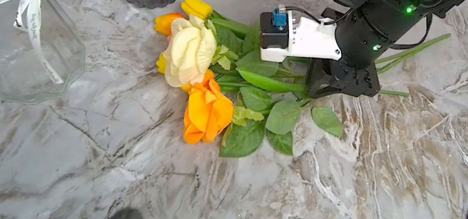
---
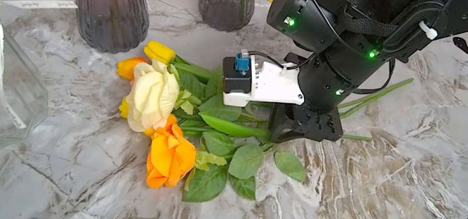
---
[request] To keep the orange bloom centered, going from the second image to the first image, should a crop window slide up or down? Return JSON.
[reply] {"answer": "up"}
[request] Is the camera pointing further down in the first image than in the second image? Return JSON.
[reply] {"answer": "yes"}
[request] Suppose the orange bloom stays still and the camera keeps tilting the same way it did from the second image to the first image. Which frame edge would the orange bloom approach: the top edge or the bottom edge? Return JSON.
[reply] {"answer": "the top edge"}
